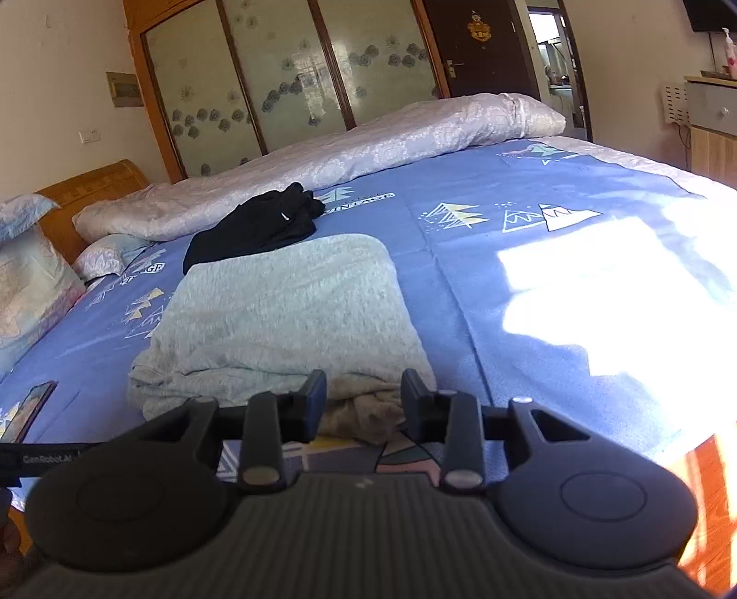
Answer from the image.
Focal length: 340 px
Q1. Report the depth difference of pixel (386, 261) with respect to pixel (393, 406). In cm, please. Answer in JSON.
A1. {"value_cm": 13}

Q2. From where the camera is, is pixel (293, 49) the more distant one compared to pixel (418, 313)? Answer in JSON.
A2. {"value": true}

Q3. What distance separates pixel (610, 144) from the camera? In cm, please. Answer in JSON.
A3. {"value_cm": 158}

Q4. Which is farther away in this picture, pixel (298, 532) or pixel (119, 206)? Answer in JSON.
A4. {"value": "pixel (119, 206)"}

